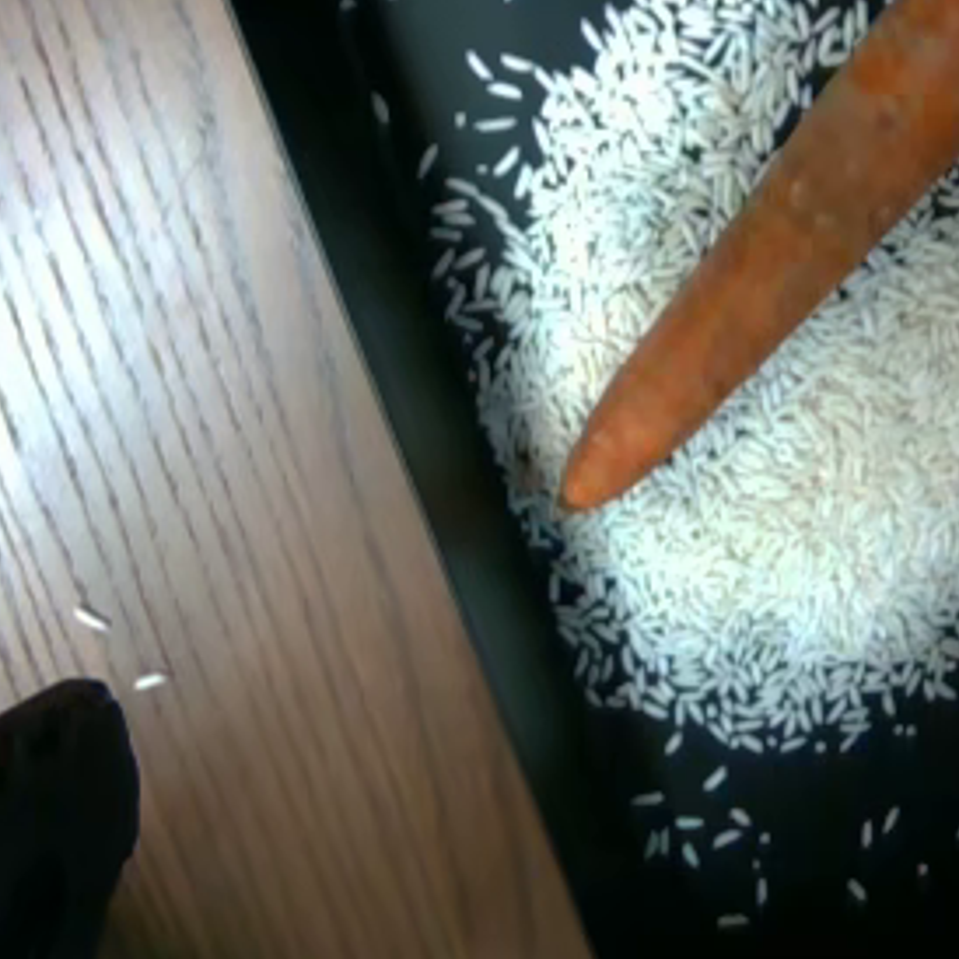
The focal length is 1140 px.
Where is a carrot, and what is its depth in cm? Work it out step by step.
Position in the image: (936, 71)
Endpoints: (753, 195), (845, 275)
Span in the image = sqrt((845 - 753)^2 + (275 - 195)^2) = 122 px
True span: about 2.2 cm
Distance = focal length * true span / span in the image = 1140 * 2.2 / 122 = 20.6 cm
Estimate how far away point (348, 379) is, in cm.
22.6
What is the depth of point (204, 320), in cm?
22.0
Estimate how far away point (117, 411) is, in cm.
22.2
